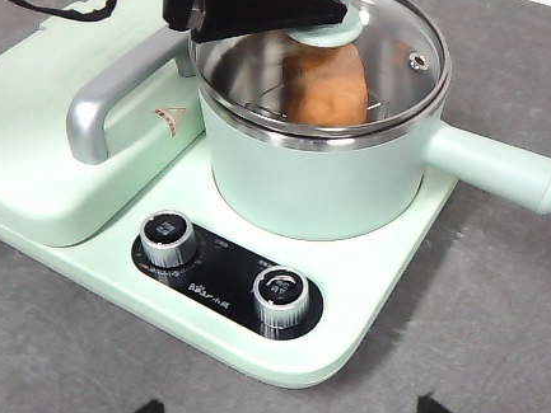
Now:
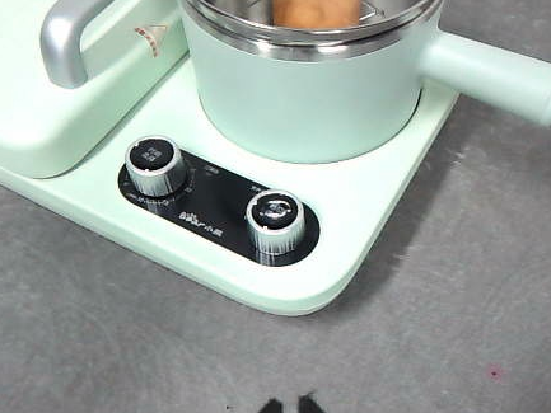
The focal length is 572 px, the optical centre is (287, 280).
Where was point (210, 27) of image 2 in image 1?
[226, 115]
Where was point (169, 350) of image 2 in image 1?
out of view
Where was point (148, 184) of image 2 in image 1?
[160, 256]
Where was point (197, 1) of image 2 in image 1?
[215, 94]
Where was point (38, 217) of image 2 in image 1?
[51, 281]
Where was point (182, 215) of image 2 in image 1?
[191, 286]
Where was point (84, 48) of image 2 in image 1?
[107, 127]
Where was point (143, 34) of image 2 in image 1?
[162, 116]
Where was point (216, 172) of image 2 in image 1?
[226, 245]
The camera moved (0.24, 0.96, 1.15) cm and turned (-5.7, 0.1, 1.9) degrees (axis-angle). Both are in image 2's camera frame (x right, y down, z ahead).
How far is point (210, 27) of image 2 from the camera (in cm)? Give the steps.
In image 1: (226, 115)
Lens distortion: small
With the camera's turn undone = (226, 115) rotated by (5.7, -0.1, -1.9) degrees = (216, 54)
Disparity in y = 54 − 27 = 27 px
Pixels from centre = 54 − 280 = -226 px
Depth = (focal length × move down − pixels from centre × move ahead) ÷ disparity = (572 × 0.96 − (-226) × 1.15) ÷ 27 = (549.12 − (-259.9)) ÷ 27 = 809.02 ÷ 27 = 30.0 cm
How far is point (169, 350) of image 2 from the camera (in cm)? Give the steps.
In image 1: out of view, so can't triangulate
Depth ≈ 36.0 cm
